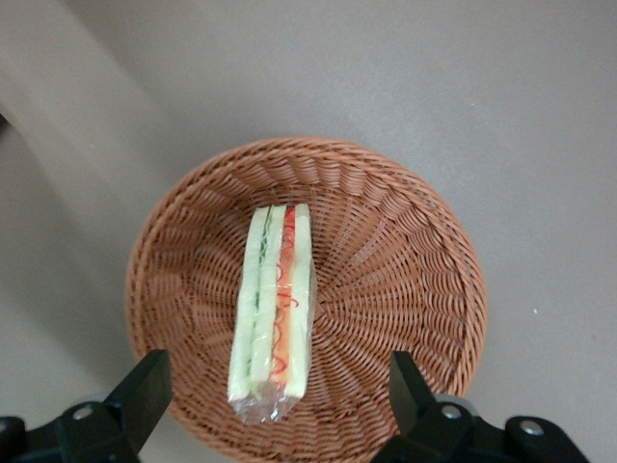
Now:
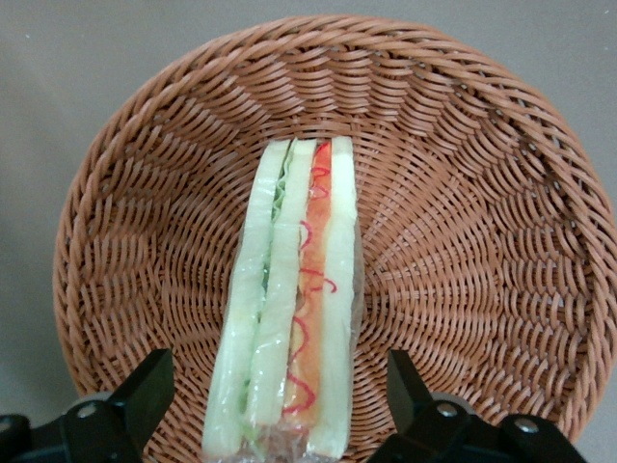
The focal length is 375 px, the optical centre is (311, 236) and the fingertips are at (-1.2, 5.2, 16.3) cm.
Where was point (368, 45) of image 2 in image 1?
[310, 155]
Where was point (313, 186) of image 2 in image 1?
[284, 240]
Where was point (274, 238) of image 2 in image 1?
[261, 276]
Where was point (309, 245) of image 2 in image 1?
[282, 279]
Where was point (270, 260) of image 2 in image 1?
[259, 290]
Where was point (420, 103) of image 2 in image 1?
[349, 179]
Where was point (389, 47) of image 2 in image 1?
[322, 155]
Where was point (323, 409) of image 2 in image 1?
[291, 371]
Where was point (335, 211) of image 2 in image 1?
[297, 256]
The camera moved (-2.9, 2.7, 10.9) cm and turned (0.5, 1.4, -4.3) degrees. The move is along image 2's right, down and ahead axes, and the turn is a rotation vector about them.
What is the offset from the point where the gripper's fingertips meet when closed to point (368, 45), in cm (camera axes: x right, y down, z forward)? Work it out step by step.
Same point in image 1: (310, 155)
Lens distortion: small
Without the rotation = (310, 155) rotated by (-0.5, -1.4, 4.3) degrees = (307, 158)
Parallax in y = 158 - 45 = 113 px
Pixels from centre = 158 - 236 = -78 px
Depth = (focal length · move down - pixels from centre · move ahead) / parallax = (375 · 2.7 - (-78) · 10.9) / 113 = (1012.5 - (-850.2)) / 113 = 1862.7 / 113 = 16.5 cm
Right of the camera = (x - centre x) · depth / focal length = (368 - 311) · 16.5 / 375 = 2.5 cm
Down from the camera = (y - centre y) · depth / focal length = (45 - 236) · 16.5 / 375 = -8.4 cm
Offset = (right, down, depth) - fingertips = (2.5, -8.4, 16.5) - (-1.2, 5.2, 16.3) = (3.7, -13.6, 0.2) cm
Would the fingertips close on that exact spot? no
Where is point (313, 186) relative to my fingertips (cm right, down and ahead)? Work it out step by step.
Same point in image 1: (284, 240)
Lens distortion: small
Without the rotation = (284, 240) rotated by (-0.5, -1.4, 4.3) degrees = (274, 241)
Parallax in y = 241 - 186 = 55 px
Pixels from centre = 241 - 236 = 5 px
Depth = (focal length · move down - pixels from centre · move ahead) / parallax = (375 · 2.7 - 5 · 10.9) / 55 = (1012.5 - 54.5) / 55 = 958 / 55 = 17.4 cm
Right of the camera = (x - centre x) · depth / focal length = (313 - 311) · 17.4 / 375 = 0.1 cm
Down from the camera = (y - centre y) · depth / focal length = (186 - 236) · 17.4 / 375 = -2.3 cm
Offset = (right, down, depth) - fingertips = (0.1, -2.3, 17.4) - (-1.2, 5.2, 16.3) = (1.3, -7.5, 1.1) cm
Would the fingertips close on that exact spot? no
